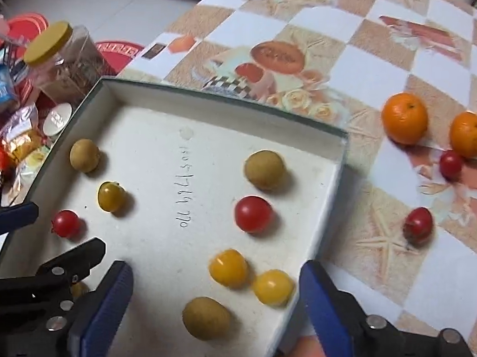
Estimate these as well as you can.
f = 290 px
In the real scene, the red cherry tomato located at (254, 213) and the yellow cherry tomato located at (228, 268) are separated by 3.5cm, point to point.
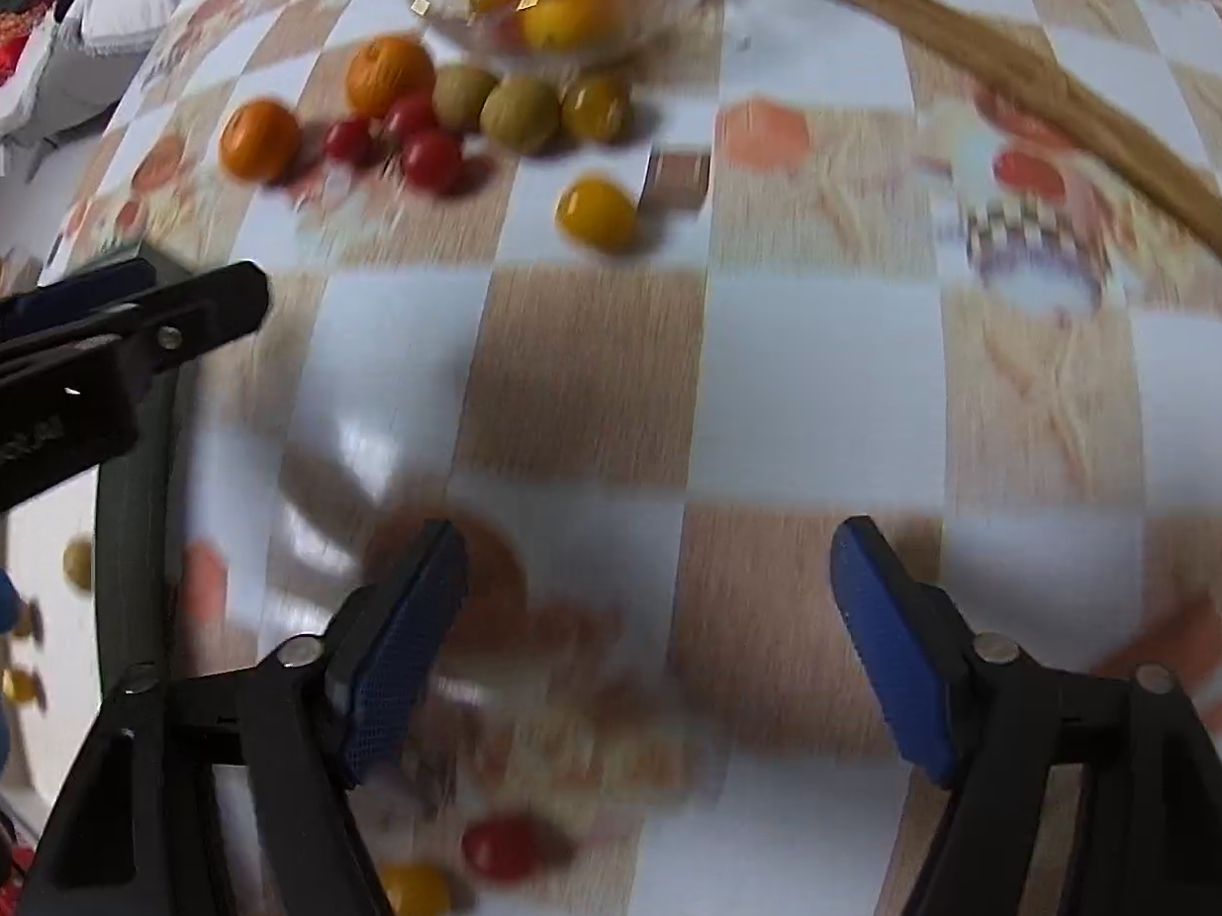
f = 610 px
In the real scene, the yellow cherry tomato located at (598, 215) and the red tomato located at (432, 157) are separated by 6.5cm, point to point.
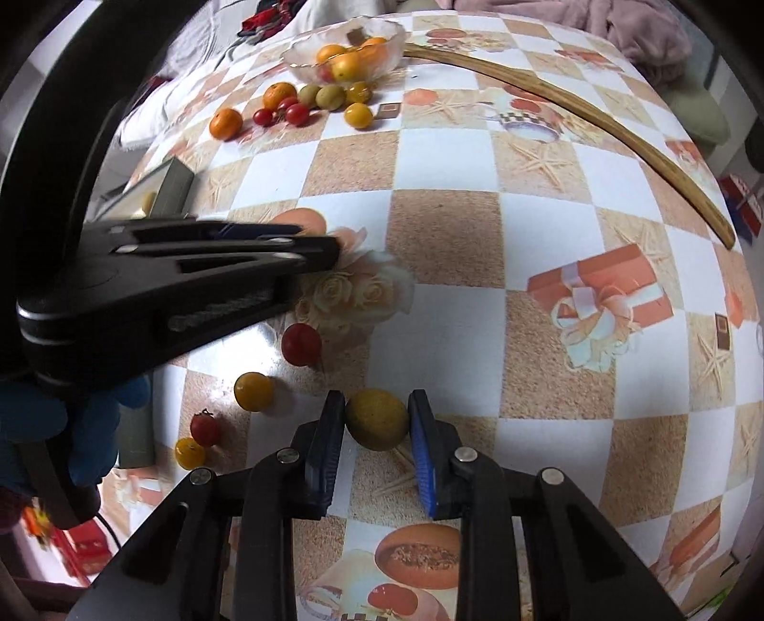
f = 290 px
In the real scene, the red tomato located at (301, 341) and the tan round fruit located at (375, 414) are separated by 5.6cm, point to point.
